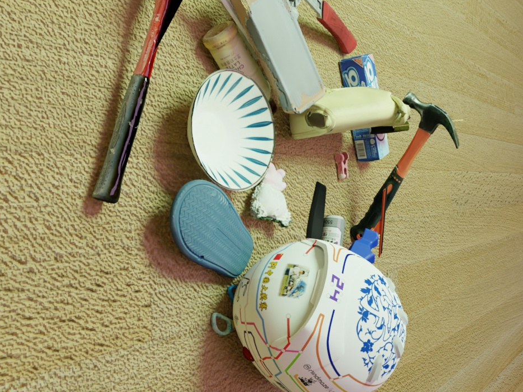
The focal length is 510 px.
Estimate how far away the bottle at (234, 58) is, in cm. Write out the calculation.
Edges: (223, 22), (274, 112)
True size ≈ 16.5 cm
Apparent size = √((274 − 223)² + (112 − 22)²) = 103 px
Depth = focal length × true size ÷ apparent size = 510 × 16.5 ÷ 103 = 81.7 cm
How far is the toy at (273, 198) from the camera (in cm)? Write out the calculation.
Edges: (272, 162), (280, 224)
True size ≈ 10.7 cm
Apparent size = √((280 − 272)² + (224 − 162)²) = 63 px
Depth = focal length × true size ÷ apparent size = 510 × 10.7 ÷ 63 = 86.6 cm
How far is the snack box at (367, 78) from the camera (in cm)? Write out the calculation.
Edges: (355, 56), (374, 160)
True size ≈ 23.0 cm
Apparent size = √((374 − 355)² + (160 − 56)²) = 106 px
Depth = focal length × true size ÷ apparent size = 510 × 23.0 ÷ 106 = 110.7 cm
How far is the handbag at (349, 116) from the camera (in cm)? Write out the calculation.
Edges: (289, 121), (410, 108)
True size ≈ 22.3 cm
Apparent size = √((410 − 289)² + (121 − 108)²) = 122 px
Depth = focal length × true size ÷ apparent size = 510 × 22.3 ÷ 122 = 93.2 cm
